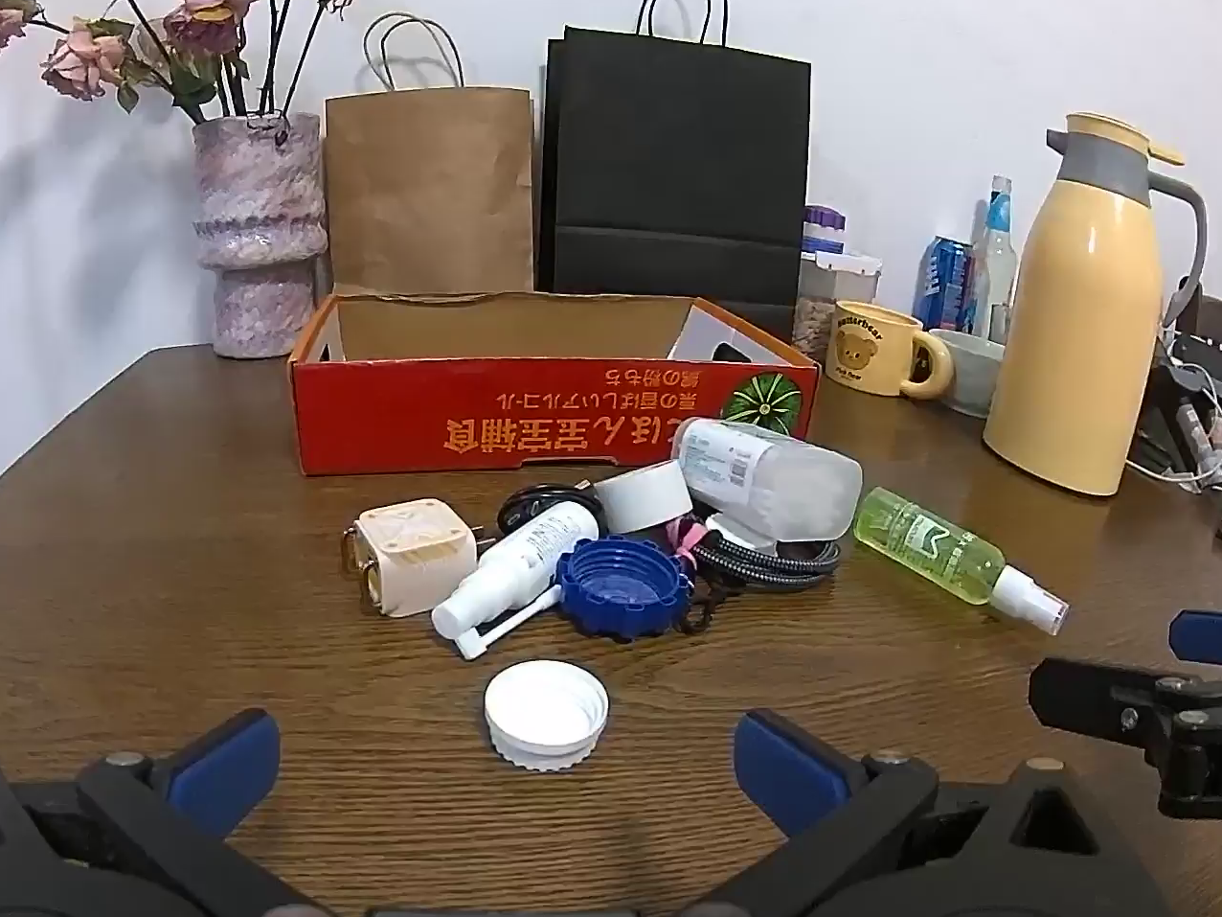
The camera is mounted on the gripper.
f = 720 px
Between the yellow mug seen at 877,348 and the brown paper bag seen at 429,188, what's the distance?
Approx. 46.3 cm.
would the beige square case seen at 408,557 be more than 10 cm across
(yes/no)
No.
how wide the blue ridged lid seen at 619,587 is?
Approx. 5.5 cm.
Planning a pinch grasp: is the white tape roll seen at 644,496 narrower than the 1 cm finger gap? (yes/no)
No.
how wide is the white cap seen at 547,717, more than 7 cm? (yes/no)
No.
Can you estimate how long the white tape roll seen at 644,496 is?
Approx. 4.3 cm.
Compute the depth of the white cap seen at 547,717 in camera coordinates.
Approx. 22.7 cm.
